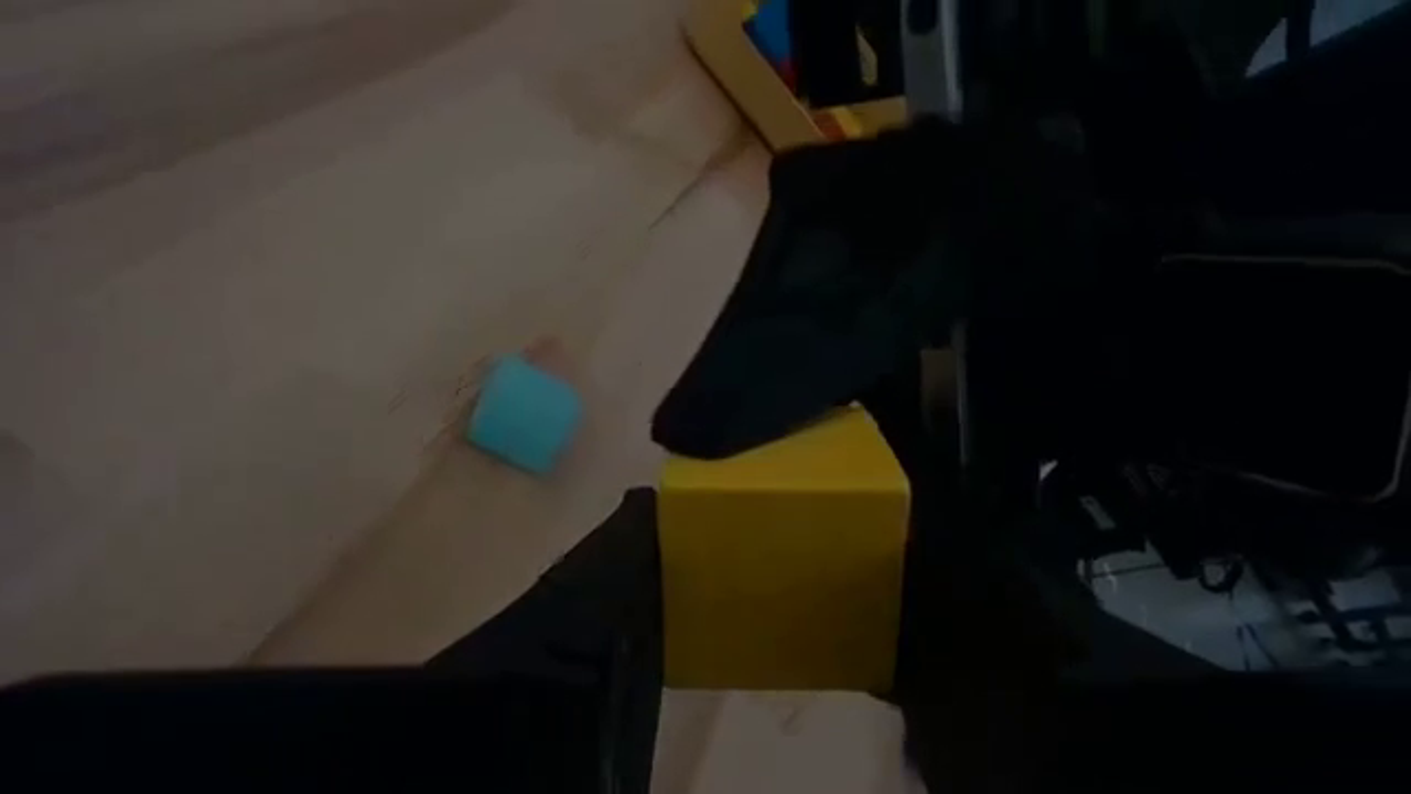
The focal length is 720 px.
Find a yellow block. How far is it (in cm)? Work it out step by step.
Pixel: (785, 550)
Edges: (784, 442), (784, 689)
Apparent span = 689 - 442 = 247 px
Real span ~ 3.0 cm
Distance from the camera = focal length * real span / apparent span = 720 * 3.0 / 247 = 8.7 cm
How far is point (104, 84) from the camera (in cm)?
20.1
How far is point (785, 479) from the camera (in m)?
0.082
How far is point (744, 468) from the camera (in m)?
0.088
